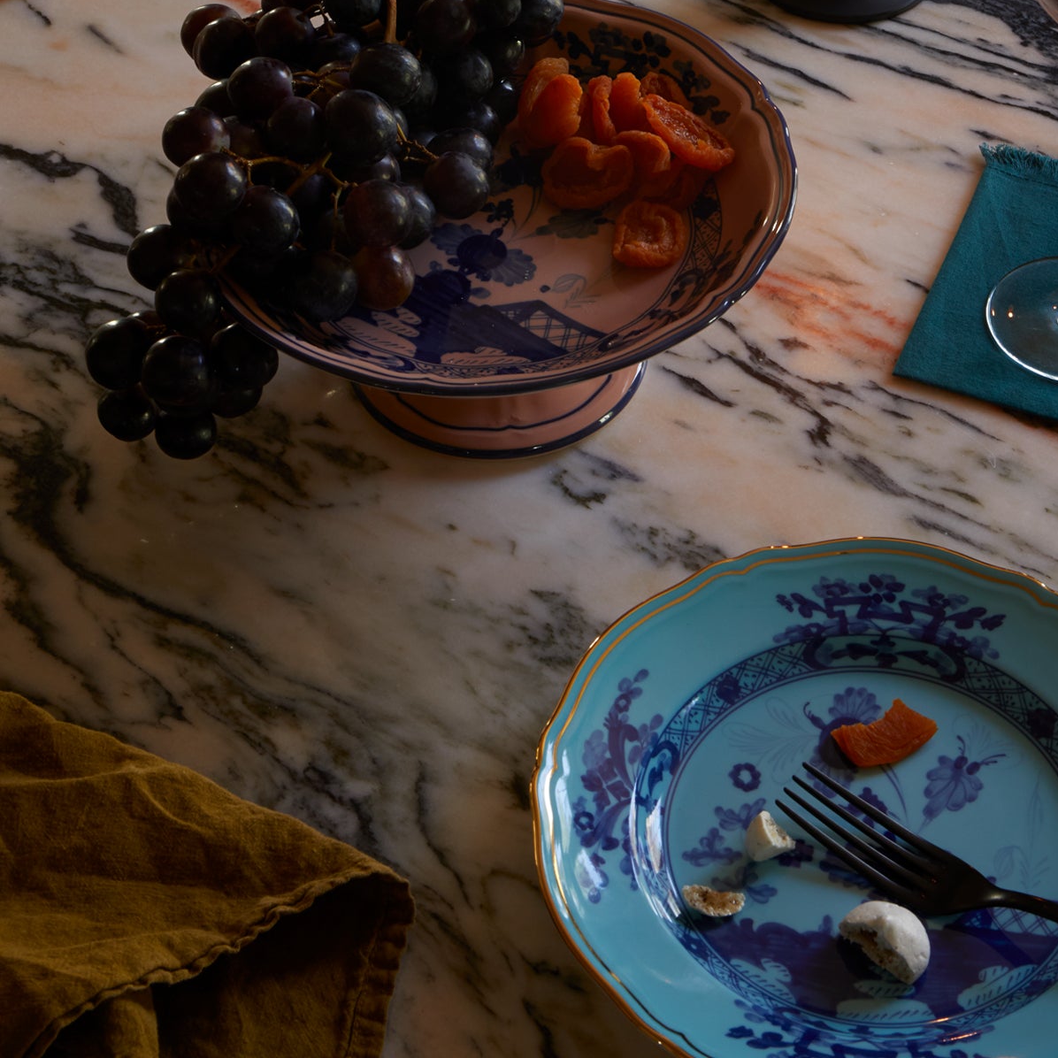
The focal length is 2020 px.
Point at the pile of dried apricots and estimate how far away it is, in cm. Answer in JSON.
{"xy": [622, 154], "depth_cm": 81.4}
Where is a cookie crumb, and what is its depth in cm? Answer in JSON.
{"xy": [889, 937], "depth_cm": 63.8}
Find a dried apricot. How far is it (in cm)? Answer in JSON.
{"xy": [885, 736], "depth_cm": 69.4}
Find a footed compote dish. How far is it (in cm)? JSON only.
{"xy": [555, 268], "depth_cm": 80.9}
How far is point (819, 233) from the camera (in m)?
0.883
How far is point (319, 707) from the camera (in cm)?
72.7
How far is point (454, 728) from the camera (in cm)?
72.1
